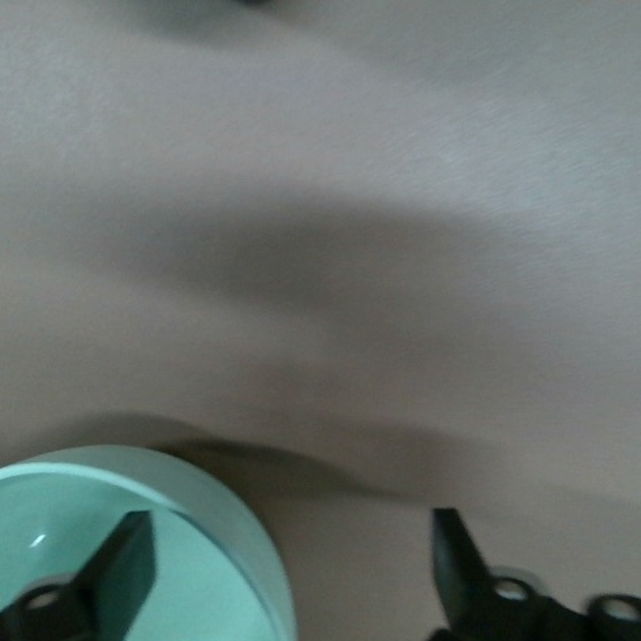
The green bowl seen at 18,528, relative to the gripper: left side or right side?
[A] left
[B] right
[A]
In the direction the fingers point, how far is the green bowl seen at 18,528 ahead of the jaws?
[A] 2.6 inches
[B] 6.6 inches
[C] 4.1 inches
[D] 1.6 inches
[D]
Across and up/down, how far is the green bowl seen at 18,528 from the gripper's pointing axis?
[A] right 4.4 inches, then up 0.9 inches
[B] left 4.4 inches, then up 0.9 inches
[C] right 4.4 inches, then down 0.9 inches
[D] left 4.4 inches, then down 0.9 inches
[D]
